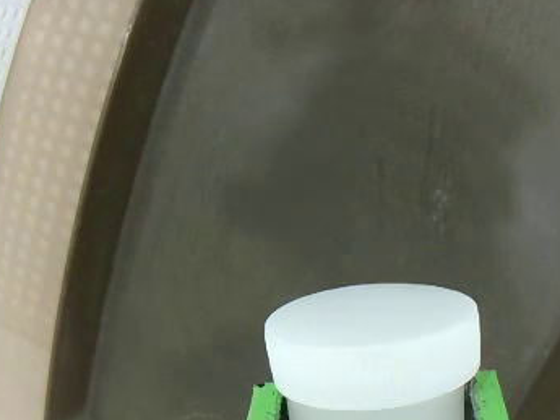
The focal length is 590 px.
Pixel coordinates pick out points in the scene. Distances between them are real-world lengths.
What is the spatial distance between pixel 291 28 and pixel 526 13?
0.387 feet

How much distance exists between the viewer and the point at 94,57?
315mm

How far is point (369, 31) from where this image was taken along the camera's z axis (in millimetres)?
283

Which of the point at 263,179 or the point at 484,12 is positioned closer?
the point at 484,12

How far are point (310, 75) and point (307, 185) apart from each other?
57mm

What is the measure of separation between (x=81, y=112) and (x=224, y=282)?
12.8 centimetres

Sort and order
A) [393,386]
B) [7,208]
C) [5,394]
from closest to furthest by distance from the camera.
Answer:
[393,386], [7,208], [5,394]

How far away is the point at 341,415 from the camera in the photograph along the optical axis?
4.74 inches

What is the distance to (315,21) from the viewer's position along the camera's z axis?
287 mm

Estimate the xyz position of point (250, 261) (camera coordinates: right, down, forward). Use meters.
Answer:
(-0.016, 0.028, 0.321)

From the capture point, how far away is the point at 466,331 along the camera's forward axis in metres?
0.125

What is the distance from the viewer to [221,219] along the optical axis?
1.046ft

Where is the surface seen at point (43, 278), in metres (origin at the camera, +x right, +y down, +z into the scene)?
(-0.151, 0.039, 0.352)

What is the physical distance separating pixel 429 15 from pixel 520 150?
82 millimetres

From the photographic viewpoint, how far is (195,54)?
0.302 metres

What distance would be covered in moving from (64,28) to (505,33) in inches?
9.37

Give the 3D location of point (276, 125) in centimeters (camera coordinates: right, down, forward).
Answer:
(-0.2, -4.3, 30.2)

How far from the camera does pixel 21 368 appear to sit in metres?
0.374

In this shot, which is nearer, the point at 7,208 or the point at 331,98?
the point at 331,98

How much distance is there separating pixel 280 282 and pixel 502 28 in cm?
17.8

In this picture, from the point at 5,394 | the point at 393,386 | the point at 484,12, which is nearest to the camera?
the point at 393,386

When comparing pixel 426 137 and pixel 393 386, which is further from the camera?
pixel 426 137

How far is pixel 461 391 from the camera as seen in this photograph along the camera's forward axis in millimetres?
127
